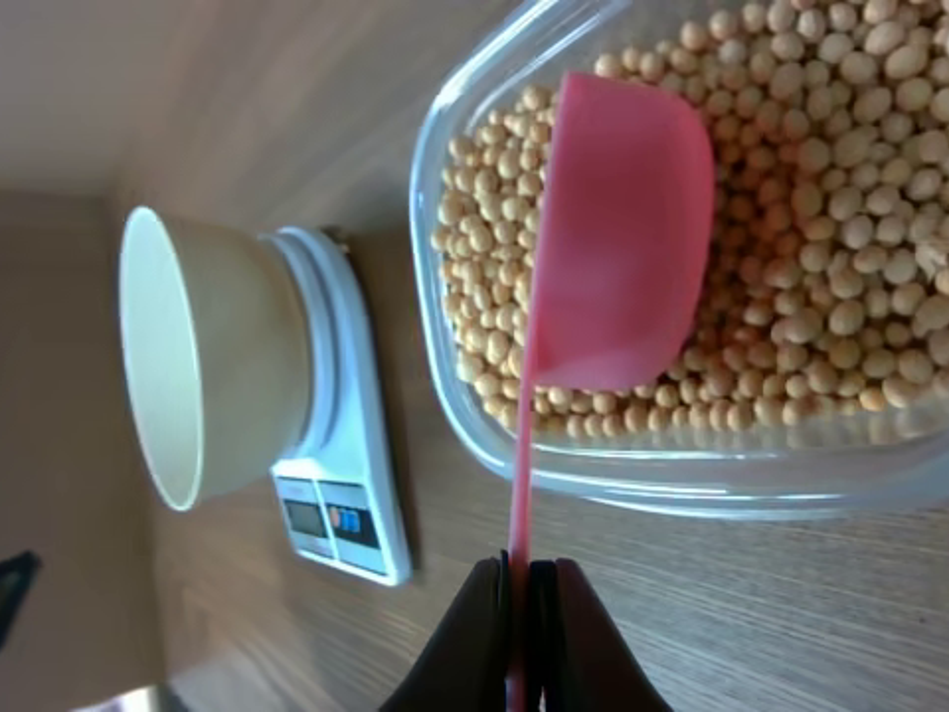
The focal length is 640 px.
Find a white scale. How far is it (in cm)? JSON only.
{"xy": [331, 477], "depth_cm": 38.8}
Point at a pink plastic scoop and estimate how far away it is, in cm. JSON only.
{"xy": [625, 218], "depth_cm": 12.8}
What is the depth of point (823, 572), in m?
0.185
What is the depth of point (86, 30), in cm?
59.3
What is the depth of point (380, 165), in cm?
35.0
